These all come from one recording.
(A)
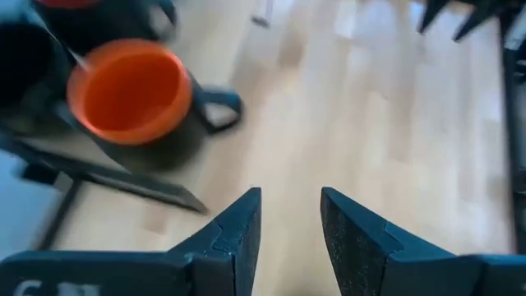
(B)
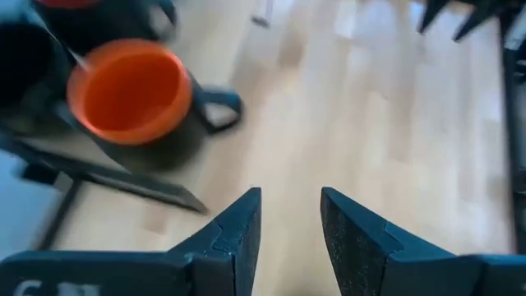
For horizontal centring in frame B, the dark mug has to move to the right.
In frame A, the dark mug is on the left.
